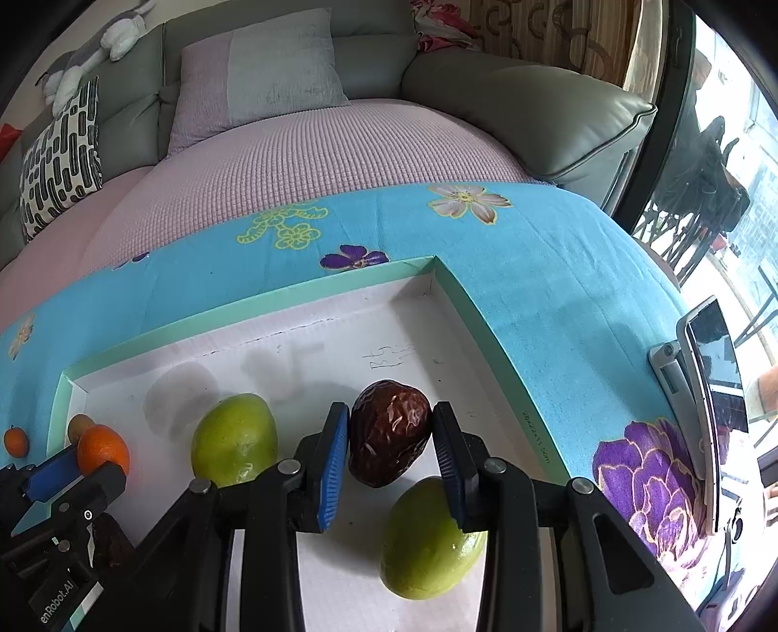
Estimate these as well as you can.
Operator: Please state where the wrinkled brown date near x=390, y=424 is relative to the camera as three numbers (x, y, z) in centimeters, using axes x right, y down, z forward.
Robot: 0.1, 3.4, 10.8
